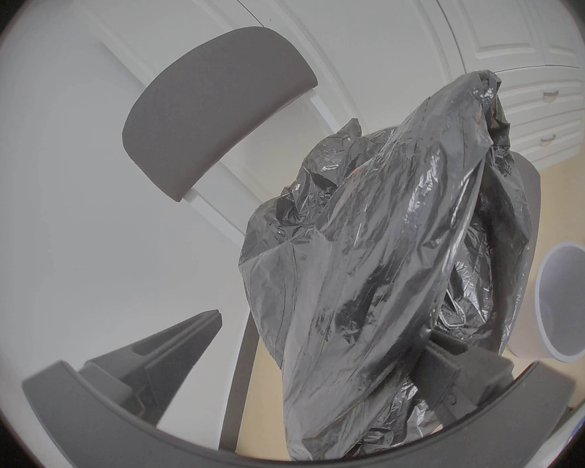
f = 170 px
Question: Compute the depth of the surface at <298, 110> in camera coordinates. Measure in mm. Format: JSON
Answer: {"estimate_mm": 400}

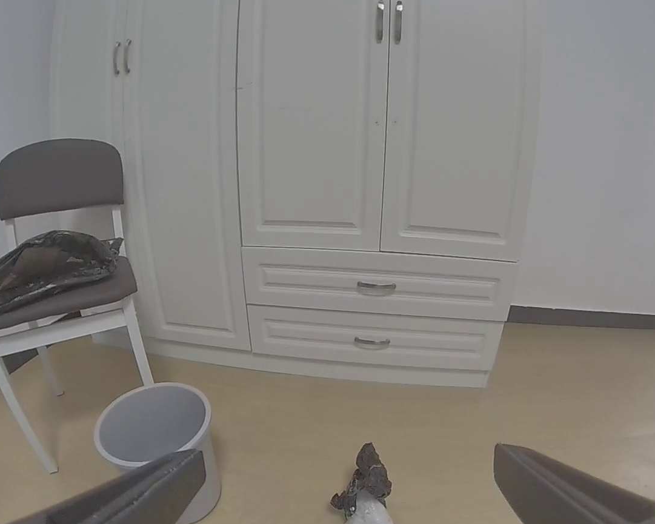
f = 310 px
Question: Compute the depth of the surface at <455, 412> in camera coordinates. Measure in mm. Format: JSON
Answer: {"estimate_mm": 833}

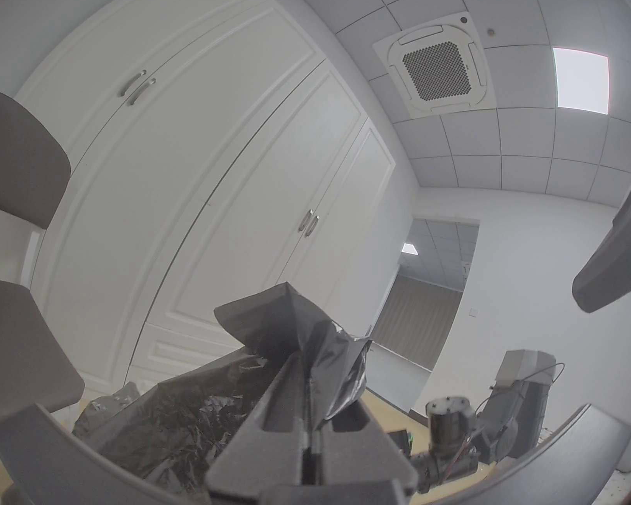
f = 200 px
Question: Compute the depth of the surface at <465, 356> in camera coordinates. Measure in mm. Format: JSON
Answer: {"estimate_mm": 1640}

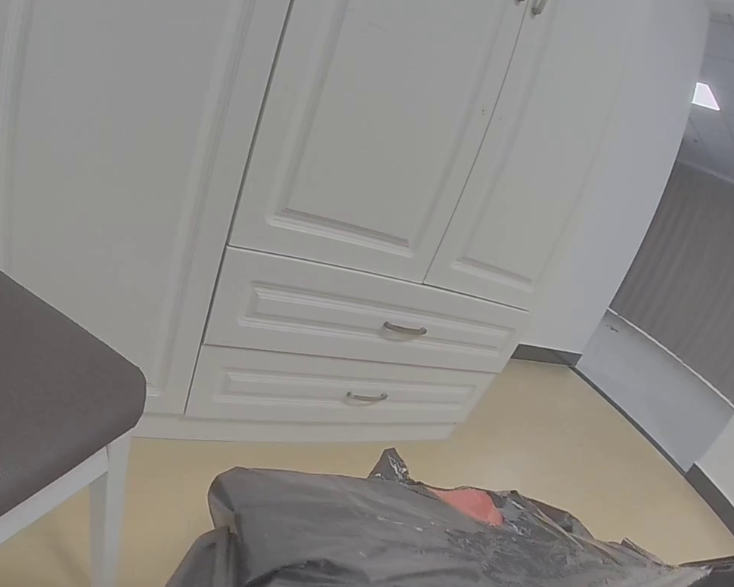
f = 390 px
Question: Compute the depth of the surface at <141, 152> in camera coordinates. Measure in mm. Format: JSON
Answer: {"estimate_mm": 455}

